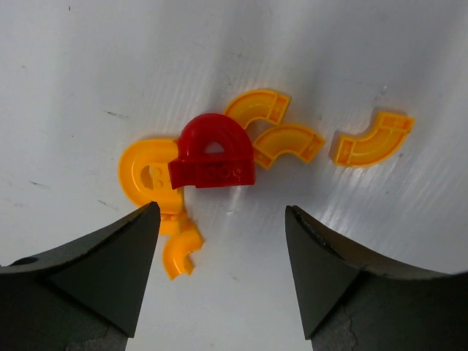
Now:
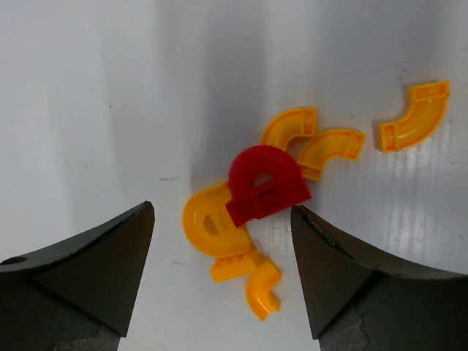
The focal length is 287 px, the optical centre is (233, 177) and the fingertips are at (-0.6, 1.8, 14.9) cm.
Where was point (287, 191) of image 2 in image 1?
[234, 170]
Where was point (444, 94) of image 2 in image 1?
[406, 130]
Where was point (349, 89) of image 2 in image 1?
[327, 91]
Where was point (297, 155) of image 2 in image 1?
[255, 138]
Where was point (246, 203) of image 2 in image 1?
[189, 168]
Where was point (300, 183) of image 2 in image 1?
[248, 166]
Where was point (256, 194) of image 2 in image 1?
[202, 163]
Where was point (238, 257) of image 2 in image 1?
[165, 216]
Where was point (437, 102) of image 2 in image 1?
[397, 135]
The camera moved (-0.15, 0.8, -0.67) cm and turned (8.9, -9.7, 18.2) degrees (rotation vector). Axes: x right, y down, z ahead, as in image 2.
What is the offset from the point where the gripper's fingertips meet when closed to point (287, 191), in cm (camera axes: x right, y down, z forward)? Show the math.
Match in image 1: (234, 170)
Lens distortion: small
With the camera's turn undone = (234, 170) rotated by (-8.9, 9.7, -18.2) degrees = (287, 207)
Disparity in y = 207 - 191 = 16 px
Pixels from centre = 207 - 177 = 30 px
Depth = (focal length · move down - pixels from centre · move ahead) / disparity = (287 · 0.8 - 30 · (-0.67)) / 16 = (229.6 - (-20.1)) / 16 = 249.7 / 16 = 15.6 cm
Right of the camera = (x - centre x) · depth / focal length = (287 - 233) · 15.6 / 287 = 2.9 cm
Down from the camera = (y - centre y) · depth / focal length = (191 - 177) · 15.6 / 287 = 0.8 cm
Offset = (right, down, depth) - fingertips = (2.9, 0.8, 15.6) - (-0.6, 1.8, 14.9) = (3.5, -1.0, 0.7) cm
If I closed now, would that point be between the fingertips? maybe
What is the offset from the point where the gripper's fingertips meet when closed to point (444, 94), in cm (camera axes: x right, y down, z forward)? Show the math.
Match in image 1: (406, 130)
Lens distortion: small
With the camera's turn undone = (406, 130) rotated by (-8.9, 9.7, -18.2) degrees = (453, 107)
Disparity in y = 107 - 94 = 13 px
Pixels from centre = 107 - 177 = -70 px
Depth = (focal length · move down - pixels from centre · move ahead) / disparity = (287 · 0.8 - (-70) · (-0.67)) / 13 = (229.6 - 46.9) / 13 = 182.7 / 13 = 14.1 cm
Right of the camera ≈ 10.6 cm
Down from the camera ≈ -4.1 cm
Offset = (right, down, depth) - fingertips = (10.6, -4.1, 14.1) - (-0.6, 1.8, 14.9) = (11.2, -5.9, -0.8) cm
If I closed now, would that point be between the fingertips? no
